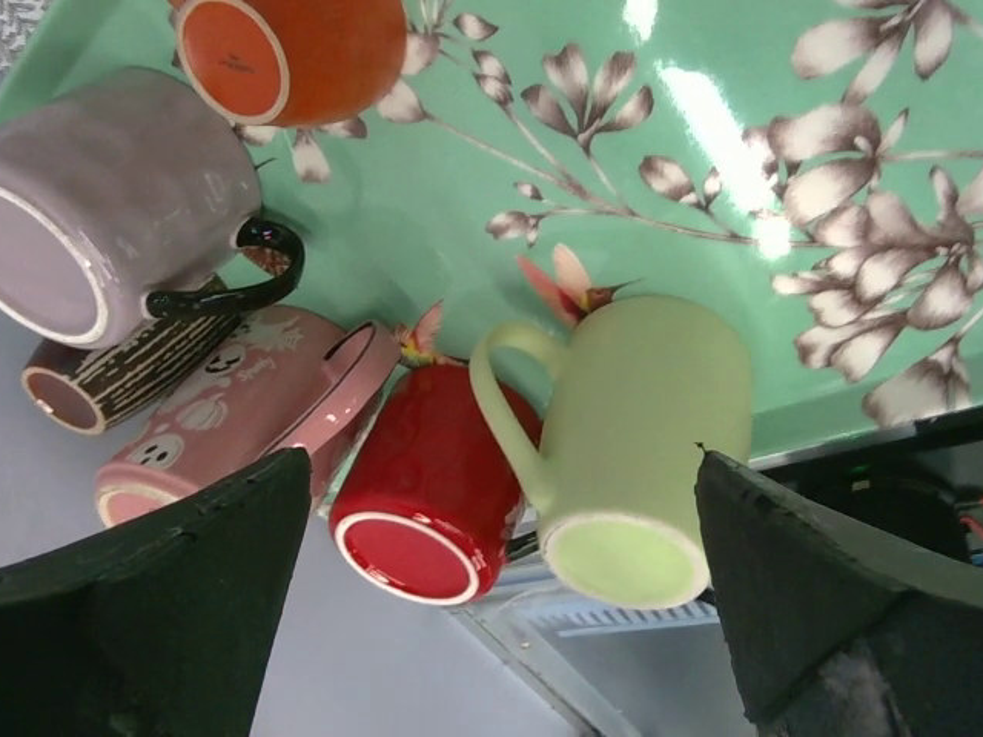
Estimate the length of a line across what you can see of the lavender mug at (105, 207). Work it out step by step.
Actual span ≈ 9.0 cm
Opposite edges: (55, 101), (158, 319)
Span in the image = √((158 − 55)² + (319 − 101)²) = 241 px
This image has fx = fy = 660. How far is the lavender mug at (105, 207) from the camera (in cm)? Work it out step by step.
Depth = focal length × actual span / span in the image = 660 × 9.0 / 241 = 24.6 cm
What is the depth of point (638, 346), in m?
0.254
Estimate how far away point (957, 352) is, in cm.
25.0
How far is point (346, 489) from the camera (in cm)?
29.4
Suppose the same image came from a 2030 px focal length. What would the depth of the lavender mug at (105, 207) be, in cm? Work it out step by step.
Depth = focal length × actual span / span in the image = 2030 × 9.0 / 241 = 75.8 cm
